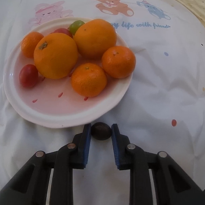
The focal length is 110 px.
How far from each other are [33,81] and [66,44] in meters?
0.065

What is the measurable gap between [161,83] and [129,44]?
0.287ft

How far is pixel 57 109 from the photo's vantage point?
0.124 m

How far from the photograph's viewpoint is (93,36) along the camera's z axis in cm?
11.5

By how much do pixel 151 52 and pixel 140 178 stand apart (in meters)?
0.194

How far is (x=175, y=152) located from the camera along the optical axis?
118 mm

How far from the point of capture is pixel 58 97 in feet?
0.441

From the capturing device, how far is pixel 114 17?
179 mm

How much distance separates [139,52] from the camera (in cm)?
16.2

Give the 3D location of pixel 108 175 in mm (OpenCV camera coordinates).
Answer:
(8, 91, 110)

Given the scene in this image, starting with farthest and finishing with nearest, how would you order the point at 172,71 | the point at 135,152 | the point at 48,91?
the point at 172,71
the point at 48,91
the point at 135,152

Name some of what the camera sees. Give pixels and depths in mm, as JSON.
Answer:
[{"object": "green fruit", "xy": [76, 26], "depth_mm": 137}, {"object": "plate", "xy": [59, 116], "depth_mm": 111}, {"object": "big orange", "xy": [95, 38], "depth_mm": 115}]

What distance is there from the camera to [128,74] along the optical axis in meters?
0.124

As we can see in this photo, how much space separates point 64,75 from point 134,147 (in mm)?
113

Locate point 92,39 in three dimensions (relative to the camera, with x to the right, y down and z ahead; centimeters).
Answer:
(-1.2, -8.0, 11.6)

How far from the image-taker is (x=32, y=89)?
0.126 meters

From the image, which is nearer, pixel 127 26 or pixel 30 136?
pixel 30 136

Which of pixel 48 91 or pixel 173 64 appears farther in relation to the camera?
pixel 173 64
